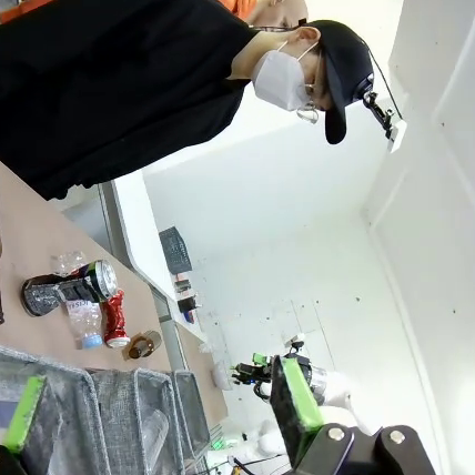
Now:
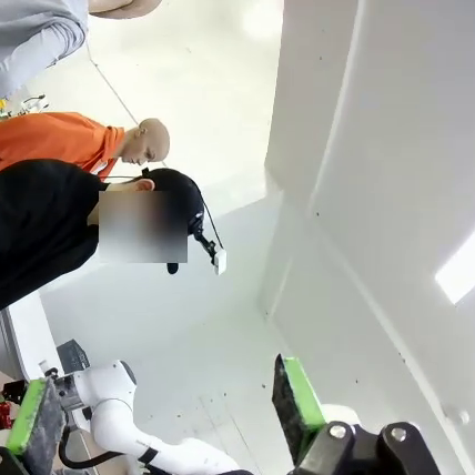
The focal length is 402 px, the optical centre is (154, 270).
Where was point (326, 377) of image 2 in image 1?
[423, 302]
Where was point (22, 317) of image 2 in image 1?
[128, 197]
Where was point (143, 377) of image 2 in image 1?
[236, 274]
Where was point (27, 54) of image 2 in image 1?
out of view
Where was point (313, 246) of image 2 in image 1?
[433, 159]
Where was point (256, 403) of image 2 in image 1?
[348, 316]
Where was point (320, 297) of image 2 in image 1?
[432, 215]
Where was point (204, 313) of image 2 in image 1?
[307, 214]
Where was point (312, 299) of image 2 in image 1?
[423, 215]
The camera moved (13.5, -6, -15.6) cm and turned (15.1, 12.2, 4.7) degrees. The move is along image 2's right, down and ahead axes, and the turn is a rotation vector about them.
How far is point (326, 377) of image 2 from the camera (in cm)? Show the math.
Match in image 1: (423, 302)
Lens distortion: too large to triangulate
Estimated depth ≈ 323.6 cm
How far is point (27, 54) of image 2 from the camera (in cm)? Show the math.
Match in image 1: out of view, so can't triangulate
Estimated depth ≈ 69.3 cm
